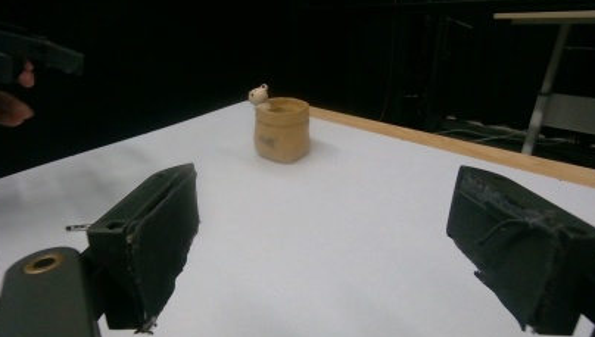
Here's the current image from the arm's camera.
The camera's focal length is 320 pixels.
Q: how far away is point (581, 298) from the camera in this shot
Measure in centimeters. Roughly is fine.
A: 6 cm.
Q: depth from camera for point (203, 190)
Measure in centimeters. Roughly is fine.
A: 41 cm.
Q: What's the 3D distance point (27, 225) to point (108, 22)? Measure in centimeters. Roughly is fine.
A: 61 cm.
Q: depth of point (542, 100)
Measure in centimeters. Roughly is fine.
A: 143 cm.
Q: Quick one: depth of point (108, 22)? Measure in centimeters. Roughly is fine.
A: 77 cm.
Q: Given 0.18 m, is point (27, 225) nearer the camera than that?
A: No.
